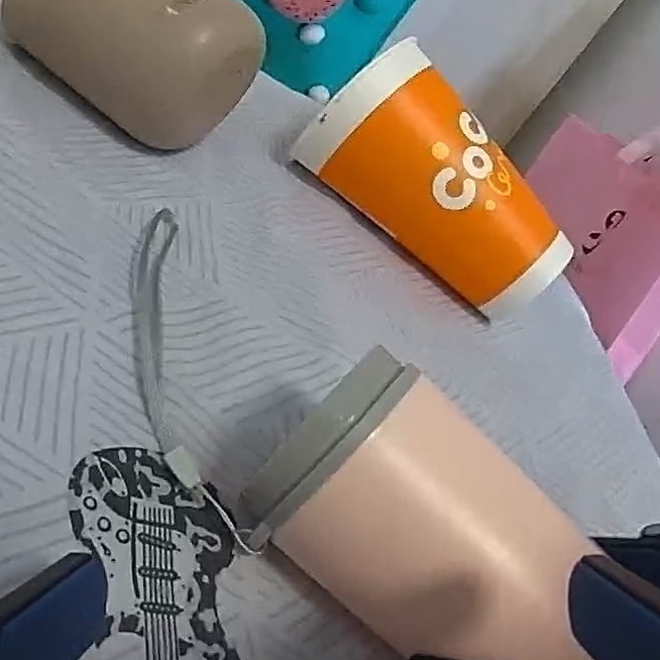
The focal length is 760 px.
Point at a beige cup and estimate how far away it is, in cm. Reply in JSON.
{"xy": [385, 498], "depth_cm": 18.0}
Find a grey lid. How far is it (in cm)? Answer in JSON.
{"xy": [351, 412], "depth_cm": 18.5}
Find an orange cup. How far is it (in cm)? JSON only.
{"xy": [397, 142], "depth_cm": 34.1}
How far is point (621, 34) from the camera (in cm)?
108.0
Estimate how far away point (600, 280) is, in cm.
92.9
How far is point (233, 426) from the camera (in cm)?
23.6
